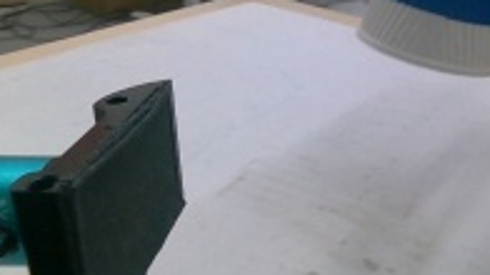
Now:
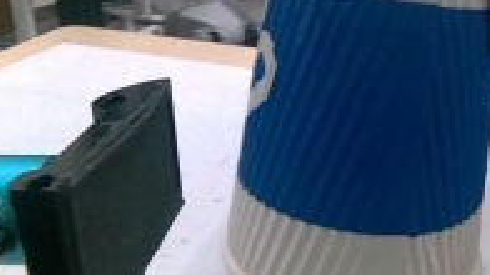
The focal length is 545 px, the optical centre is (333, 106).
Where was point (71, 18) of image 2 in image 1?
out of view
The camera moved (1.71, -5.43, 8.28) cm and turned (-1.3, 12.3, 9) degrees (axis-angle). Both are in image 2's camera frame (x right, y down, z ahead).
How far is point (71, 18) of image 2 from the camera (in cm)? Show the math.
Match in image 1: out of view, so can't triangulate
Estimated depth ≈ 133.1 cm
